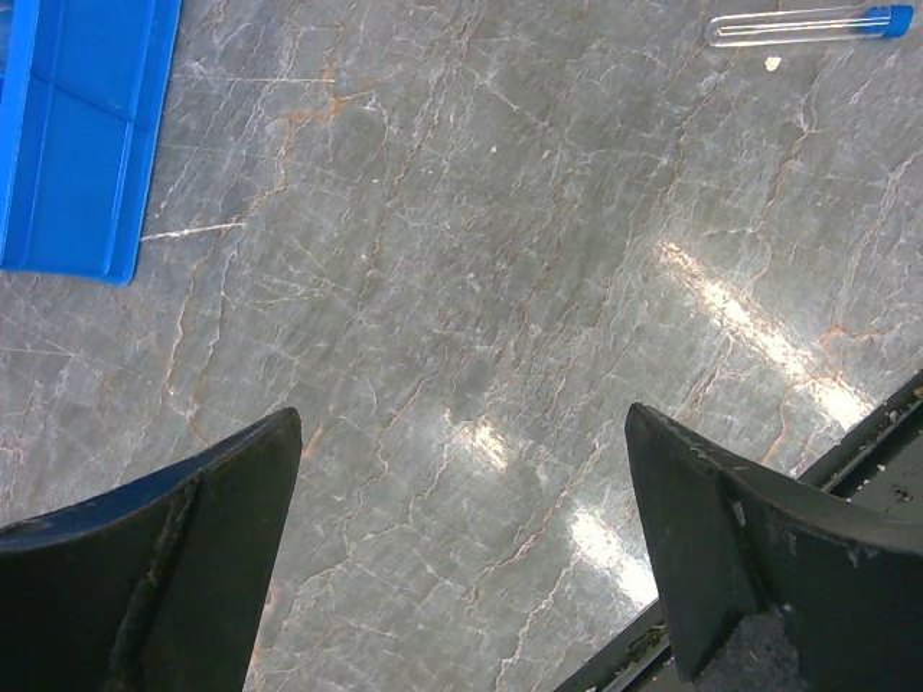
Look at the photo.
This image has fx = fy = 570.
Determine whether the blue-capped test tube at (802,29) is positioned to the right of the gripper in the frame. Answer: yep
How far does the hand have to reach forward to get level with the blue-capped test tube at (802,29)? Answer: ~20.0 cm
